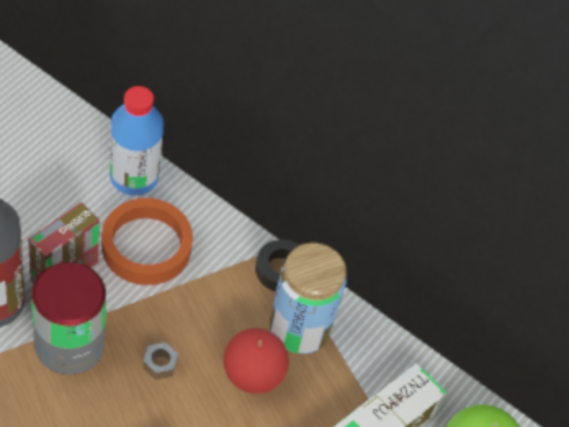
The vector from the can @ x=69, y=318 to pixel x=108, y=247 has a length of 0.6 ft.
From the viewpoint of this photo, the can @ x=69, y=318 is 4.3 ft away.
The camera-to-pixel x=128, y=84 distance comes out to 6.6 ft.
